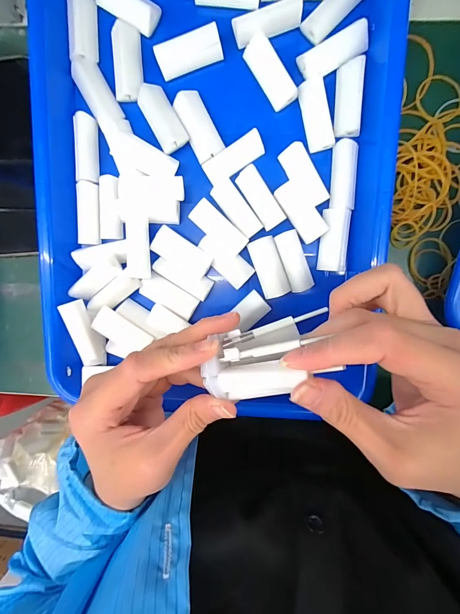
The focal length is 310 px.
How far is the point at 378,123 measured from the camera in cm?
20.8

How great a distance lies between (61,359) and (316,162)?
0.247 metres

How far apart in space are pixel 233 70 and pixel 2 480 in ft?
2.381

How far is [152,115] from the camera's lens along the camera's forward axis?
224 millimetres

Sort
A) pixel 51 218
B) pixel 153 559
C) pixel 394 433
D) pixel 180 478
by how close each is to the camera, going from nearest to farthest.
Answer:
pixel 394 433
pixel 153 559
pixel 180 478
pixel 51 218

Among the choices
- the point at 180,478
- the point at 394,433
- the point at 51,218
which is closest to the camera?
the point at 394,433

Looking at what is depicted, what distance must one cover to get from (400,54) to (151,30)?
6.69 inches

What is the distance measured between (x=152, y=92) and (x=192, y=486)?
0.889 feet

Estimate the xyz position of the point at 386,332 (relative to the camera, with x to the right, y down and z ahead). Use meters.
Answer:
(0.065, 0.011, 0.128)

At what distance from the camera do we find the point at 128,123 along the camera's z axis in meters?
0.233

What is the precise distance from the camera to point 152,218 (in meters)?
0.234

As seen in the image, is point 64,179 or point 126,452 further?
point 64,179

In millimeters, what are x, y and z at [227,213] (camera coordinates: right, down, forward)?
(-2, -71, 236)

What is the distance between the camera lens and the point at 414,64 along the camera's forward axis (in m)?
0.226

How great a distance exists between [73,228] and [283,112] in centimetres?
17.9

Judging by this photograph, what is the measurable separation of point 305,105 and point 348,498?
0.863 feet

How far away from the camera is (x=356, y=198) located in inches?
9.00

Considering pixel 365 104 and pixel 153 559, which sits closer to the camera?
pixel 153 559

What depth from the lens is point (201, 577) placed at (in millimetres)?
160

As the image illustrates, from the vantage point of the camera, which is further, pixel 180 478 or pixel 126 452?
pixel 180 478

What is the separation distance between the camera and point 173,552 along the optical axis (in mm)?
166

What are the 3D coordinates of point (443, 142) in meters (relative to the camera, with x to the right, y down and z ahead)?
(0.154, -0.119, 0.225)

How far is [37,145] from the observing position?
218mm
